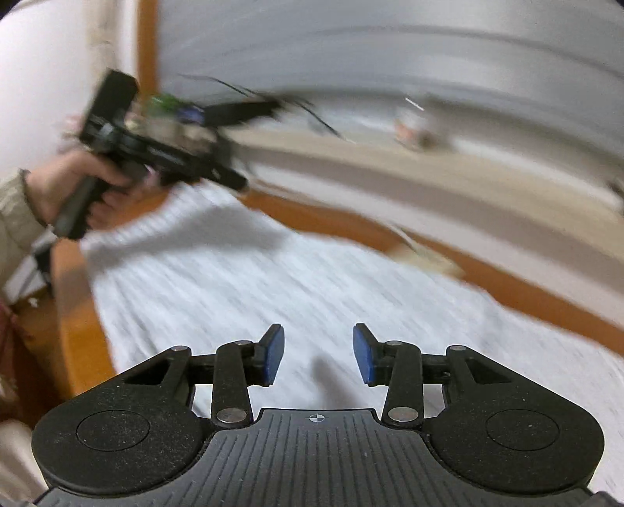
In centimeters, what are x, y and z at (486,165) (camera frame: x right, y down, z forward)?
(20.9, -11.4, 30.8)

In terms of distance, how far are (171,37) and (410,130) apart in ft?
3.040

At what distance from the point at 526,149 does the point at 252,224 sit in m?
0.393

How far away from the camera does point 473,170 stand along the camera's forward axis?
0.280 m

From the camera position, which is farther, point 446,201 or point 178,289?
point 446,201

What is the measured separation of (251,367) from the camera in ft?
0.285

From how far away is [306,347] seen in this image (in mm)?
210

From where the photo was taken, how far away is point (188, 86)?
2.410ft

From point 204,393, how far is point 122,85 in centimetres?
27.2

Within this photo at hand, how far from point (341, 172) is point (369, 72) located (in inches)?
6.81

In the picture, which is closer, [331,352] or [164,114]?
[331,352]

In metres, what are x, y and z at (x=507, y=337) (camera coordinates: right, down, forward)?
(0.166, 0.071, 0.210)

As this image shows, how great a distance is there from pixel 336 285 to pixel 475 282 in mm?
162

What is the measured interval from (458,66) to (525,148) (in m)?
0.145

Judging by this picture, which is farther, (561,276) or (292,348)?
(561,276)

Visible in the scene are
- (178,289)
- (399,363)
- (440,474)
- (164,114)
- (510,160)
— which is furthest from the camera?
(164,114)

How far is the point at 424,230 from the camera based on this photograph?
1.255 ft

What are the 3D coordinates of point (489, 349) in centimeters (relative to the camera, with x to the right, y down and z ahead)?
(14.0, 7.6, 20.1)

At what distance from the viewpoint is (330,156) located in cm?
38.7

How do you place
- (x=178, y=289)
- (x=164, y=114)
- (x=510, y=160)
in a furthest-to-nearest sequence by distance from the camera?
(x=164, y=114), (x=510, y=160), (x=178, y=289)

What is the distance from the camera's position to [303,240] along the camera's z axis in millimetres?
334

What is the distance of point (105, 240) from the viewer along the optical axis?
35.1 cm

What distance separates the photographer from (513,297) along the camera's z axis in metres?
0.270
